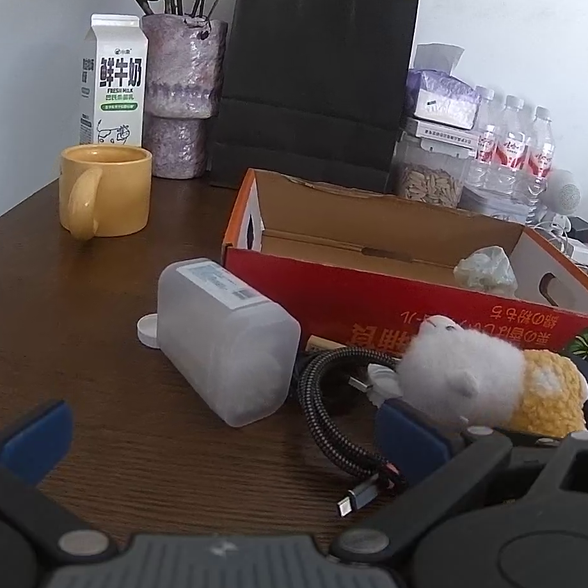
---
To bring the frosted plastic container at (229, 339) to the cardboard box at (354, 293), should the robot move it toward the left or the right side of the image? Right
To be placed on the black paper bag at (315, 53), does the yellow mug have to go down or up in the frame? Up
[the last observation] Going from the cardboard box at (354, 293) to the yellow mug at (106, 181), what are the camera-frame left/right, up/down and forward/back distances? Left by 7.6 inches / up by 4.1 inches / forward by 5.8 inches
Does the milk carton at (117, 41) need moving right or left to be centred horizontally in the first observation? Right
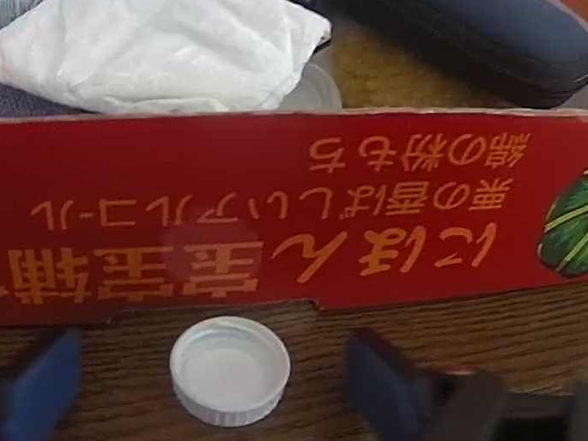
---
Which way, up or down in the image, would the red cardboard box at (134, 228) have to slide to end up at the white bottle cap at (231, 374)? Down
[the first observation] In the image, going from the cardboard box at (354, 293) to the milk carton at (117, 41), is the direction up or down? Up
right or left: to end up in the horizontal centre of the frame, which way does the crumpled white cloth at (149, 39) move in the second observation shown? Right
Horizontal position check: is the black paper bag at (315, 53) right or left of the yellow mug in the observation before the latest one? Right
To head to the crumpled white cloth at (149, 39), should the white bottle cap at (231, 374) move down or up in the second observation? Up
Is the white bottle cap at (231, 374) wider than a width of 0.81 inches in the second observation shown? Yep
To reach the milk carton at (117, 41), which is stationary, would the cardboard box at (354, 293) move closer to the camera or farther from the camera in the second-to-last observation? Farther
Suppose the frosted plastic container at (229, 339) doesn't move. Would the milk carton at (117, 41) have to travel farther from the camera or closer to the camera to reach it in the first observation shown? Closer
